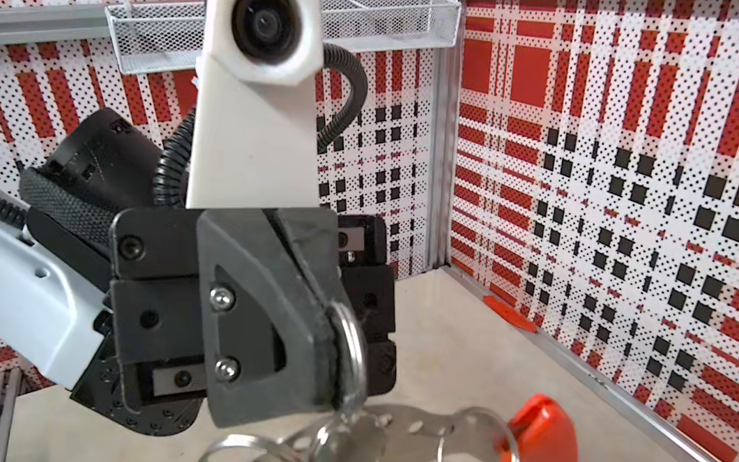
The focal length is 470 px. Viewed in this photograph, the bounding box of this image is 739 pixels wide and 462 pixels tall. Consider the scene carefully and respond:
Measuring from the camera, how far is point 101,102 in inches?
24.54

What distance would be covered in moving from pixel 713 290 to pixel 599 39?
0.31 m

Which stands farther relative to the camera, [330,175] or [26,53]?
[330,175]

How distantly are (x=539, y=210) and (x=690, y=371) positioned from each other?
0.29 metres

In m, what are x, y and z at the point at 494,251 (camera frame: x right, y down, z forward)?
(0.223, 0.040, 0.845)

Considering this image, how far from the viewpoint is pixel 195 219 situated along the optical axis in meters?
0.15

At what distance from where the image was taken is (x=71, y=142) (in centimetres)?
21.3

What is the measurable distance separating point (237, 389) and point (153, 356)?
38 millimetres

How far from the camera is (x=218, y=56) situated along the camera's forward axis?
151mm

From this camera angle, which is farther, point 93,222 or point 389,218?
point 389,218

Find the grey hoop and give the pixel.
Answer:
(406, 421)

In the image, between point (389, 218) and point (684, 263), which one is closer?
point (684, 263)

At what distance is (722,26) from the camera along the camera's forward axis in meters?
0.48

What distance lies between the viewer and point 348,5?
27.80 inches

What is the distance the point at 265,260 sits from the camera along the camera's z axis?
0.12 meters

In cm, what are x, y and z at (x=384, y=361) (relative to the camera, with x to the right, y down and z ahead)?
(0.6, 4.9, 18.0)

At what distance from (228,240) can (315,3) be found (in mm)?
76

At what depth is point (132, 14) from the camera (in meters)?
0.59
